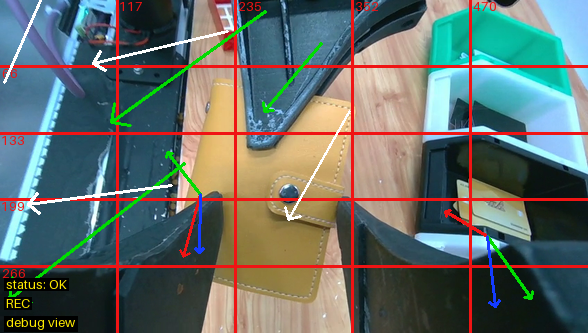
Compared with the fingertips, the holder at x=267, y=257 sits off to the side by 0.6 cm left.
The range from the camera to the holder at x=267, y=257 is 14.6 cm.
